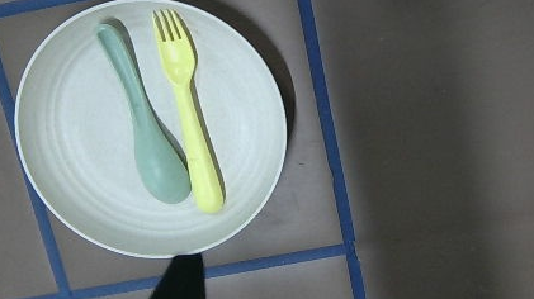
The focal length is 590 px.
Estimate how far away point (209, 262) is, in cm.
49.4
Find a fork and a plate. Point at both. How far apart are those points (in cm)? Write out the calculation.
Fork: pixel (176, 53), depth ≈ 44.1 cm
Plate: pixel (72, 113), depth ≈ 46.1 cm
Difference across the image ≈ 9.8 cm
Depth difference = 46.1 - 44.1 = 2.0 cm
Straight-line distance = √(difference across the image² + depth difference²) = √(9.8² + 2.0²) = 10.0 cm
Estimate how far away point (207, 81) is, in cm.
45.6
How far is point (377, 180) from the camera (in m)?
0.476
